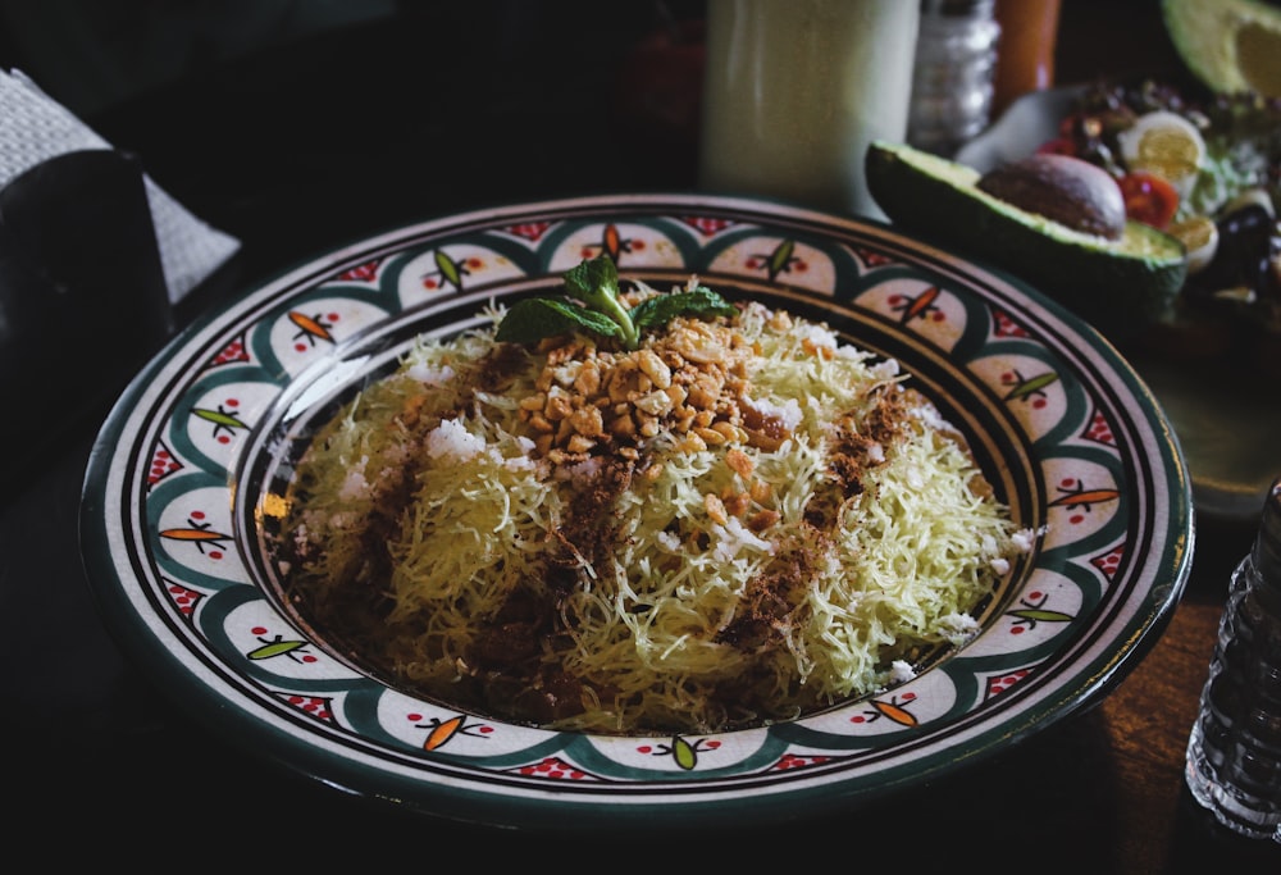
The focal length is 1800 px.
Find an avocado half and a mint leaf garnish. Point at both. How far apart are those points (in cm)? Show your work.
Avocado half: pixel (1031, 240), depth ≈ 55.3 cm
Mint leaf garnish: pixel (602, 309), depth ≈ 48.8 cm
Difference in the image plane ≈ 13.3 cm
Depth difference = 55.3 − 48.8 = 6.5 cm
Straight-line distance = √(difference in the image plane² + depth difference²) = √(13.3² + 6.5²) = 14.8 cm
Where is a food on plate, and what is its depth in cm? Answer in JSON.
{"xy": [641, 518], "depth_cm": 45.4}
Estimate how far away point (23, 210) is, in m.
0.501
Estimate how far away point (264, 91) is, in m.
0.717
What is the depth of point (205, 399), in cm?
48.6
